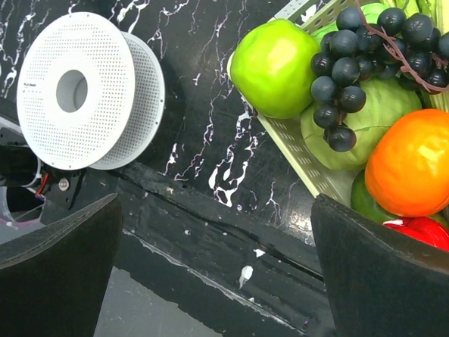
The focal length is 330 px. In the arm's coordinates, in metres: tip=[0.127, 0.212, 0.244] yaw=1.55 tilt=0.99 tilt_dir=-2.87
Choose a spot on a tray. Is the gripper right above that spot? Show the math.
Tray: pixel (296, 159)
Where the gripper would land: (302, 185)
Offset right in the image ≈ 0.007 m
Offset up in the image ≈ 0.026 m
Image right, in the arm's axes = (cos(yaw), sin(yaw)) = (cos(1.55), sin(1.55)) = (0.021, 1.000)
Image up, in the arm's axes = (-sin(yaw), cos(yaw)) = (-1.000, 0.021)
Move = offset right * image right + offset up * image up = 0.007 * (0.021, 1.000) + 0.026 * (-1.000, 0.021) = (-0.026, 0.008) m
New position = tip + move = (0.127, 0.212) + (-0.026, 0.008) = (0.101, 0.220) m
Length of the move = sqrt((-0.026)^2 + 0.008^2) = 0.027 m
Lined up (within 0.02 m)? 0.027 >= 0.02, so no
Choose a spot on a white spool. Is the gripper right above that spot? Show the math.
White spool: pixel (113, 67)
Where the gripper would land: (302, 185)
Offset right in the image ≈ -0.203 m
Offset up in the image ≈ 0.140 m
Image right, in the arm's axes = (cos(yaw), sin(yaw)) = (cos(1.55), sin(1.55)) = (0.021, 1.000)
Image up, in the arm's axes = (-sin(yaw), cos(yaw)) = (-1.000, 0.021)
Move = offset right * image right + offset up * image up = -0.203 * (0.021, 1.000) + 0.140 * (-1.000, 0.021) = (-0.144, -0.200) m
New position = tip + move = (0.127, 0.212) + (-0.144, -0.200) = (-0.017, 0.012) m
Length of the move = sqrt((-0.144)^2 + (-0.200)^2) = 0.246 m
Lined up (within 0.02 m)? 0.246 >= 0.02, so no
